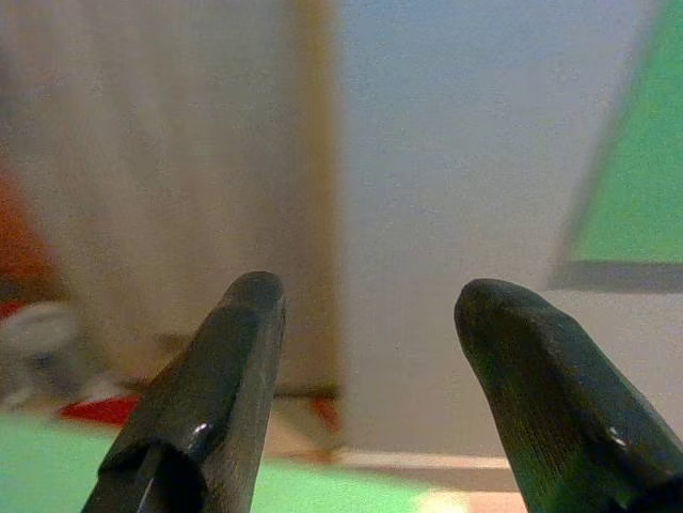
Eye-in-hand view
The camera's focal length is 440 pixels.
depth check: pixel (531, 243) beyond pixel (469, 35)? Yes or no? yes
In this picture, how far from the camera is pixel (567, 243)? ~0.448 meters
Please determine how far apart pixel (567, 243) and pixel (632, 111) are. ~0.138 meters
dist pixel (352, 128) to pixel (226, 361)? ~0.357 meters
How much distance lies between pixel (541, 216) and pixel (469, 35), point to point? ~0.190 meters
